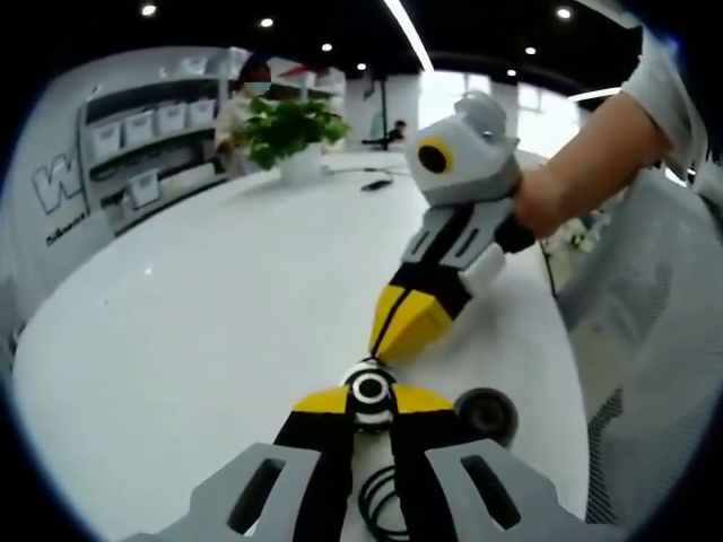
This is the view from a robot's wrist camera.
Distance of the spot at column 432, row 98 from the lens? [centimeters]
346.4 cm
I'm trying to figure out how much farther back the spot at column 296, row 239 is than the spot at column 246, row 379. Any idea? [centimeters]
19.1 cm
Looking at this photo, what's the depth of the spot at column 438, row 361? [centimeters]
15.9 cm
